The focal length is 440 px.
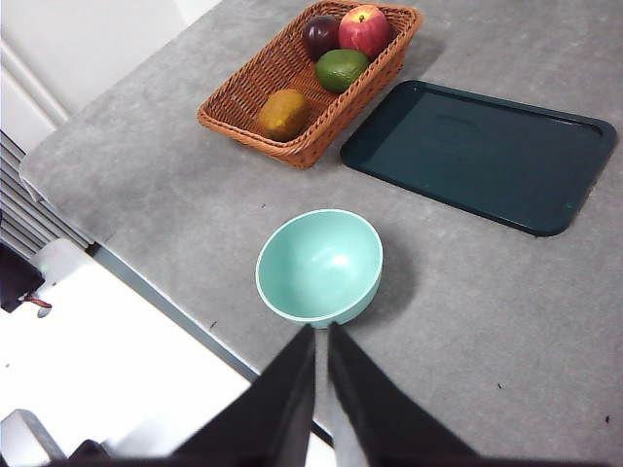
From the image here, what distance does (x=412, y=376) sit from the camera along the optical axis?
368 millimetres

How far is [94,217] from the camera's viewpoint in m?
0.60

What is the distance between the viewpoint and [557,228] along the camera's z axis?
1.331 feet

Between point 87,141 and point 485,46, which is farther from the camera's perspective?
point 87,141

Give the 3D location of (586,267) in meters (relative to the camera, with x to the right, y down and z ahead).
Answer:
(0.232, 0.031, 0.384)

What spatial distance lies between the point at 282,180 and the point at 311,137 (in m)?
0.08

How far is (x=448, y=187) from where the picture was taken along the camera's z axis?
1.545ft

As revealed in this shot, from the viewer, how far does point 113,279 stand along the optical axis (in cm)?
52.3

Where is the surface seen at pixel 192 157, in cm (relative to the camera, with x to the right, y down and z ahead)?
(-18.2, -10.7, 62.8)

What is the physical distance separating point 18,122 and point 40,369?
1.17m

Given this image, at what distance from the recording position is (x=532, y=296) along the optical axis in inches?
15.00

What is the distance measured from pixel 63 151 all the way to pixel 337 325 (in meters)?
0.75

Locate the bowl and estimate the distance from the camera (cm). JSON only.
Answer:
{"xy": [320, 266], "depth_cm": 44.8}

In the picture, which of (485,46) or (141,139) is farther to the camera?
(141,139)

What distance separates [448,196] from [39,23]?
4.432 ft

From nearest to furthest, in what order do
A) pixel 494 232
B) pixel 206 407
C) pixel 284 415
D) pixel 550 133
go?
1. pixel 284 415
2. pixel 206 407
3. pixel 494 232
4. pixel 550 133

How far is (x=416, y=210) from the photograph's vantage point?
46.8cm

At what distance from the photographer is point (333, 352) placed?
0.10 meters
